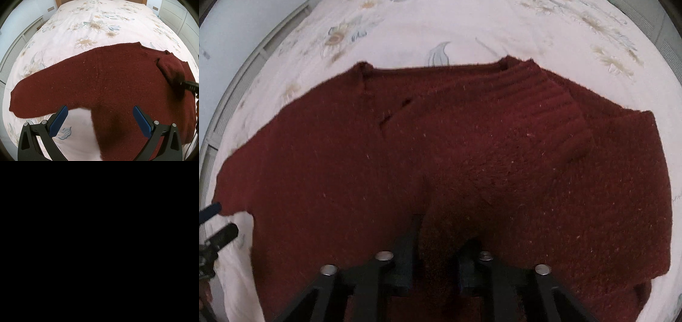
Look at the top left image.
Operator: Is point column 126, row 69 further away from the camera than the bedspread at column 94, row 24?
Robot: No.
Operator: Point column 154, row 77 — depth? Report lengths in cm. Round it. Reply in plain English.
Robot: In this image, the depth of point column 154, row 77 is roughly 19cm.
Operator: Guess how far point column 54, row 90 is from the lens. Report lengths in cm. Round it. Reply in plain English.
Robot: The z-distance from the camera to point column 54, row 90 is 17cm.
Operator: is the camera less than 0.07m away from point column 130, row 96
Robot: No.
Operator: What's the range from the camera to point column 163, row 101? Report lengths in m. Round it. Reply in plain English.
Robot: In camera coordinates, point column 163, row 101 has a depth of 0.16m.
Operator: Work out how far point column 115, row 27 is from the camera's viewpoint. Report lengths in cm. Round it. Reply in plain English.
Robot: The distance from the camera to point column 115, row 27 is 30cm.
